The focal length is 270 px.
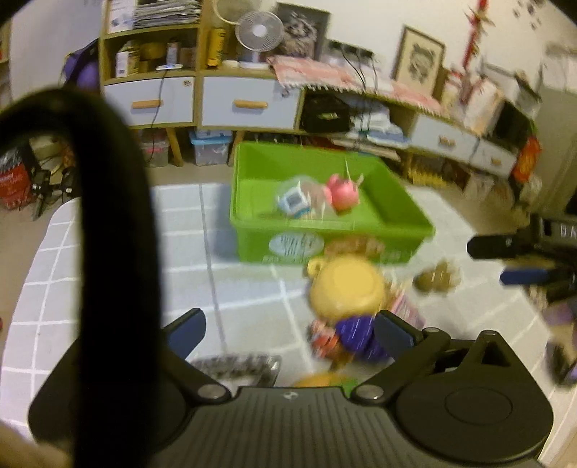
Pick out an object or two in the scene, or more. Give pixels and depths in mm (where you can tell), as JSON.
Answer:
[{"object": "black strap", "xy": [112, 216]}, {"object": "shiny tray", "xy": [238, 367], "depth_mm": 196}, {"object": "bowl", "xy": [346, 284], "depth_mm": 258}]

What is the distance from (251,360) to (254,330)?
0.049m

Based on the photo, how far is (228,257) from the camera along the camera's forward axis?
30.8cm

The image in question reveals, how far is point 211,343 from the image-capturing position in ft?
0.758

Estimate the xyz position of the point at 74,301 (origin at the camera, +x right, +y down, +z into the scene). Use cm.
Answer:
(-23.7, 5.7, 22.1)

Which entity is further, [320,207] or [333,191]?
[333,191]

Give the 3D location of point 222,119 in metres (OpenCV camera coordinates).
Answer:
(-0.253, -0.491, 0.906)

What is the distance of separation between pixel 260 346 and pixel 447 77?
61.84 inches

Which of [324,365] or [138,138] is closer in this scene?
[324,365]

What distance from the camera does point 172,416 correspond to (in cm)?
4.8

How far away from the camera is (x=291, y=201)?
1.001 feet

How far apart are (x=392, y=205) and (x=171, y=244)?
328mm

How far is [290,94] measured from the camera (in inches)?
34.80

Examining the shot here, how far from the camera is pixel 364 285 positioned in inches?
10.24

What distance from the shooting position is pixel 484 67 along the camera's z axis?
0.983 meters

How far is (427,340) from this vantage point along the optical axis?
8.8cm

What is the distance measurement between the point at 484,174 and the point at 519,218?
0.523m

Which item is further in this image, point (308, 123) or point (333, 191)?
point (308, 123)
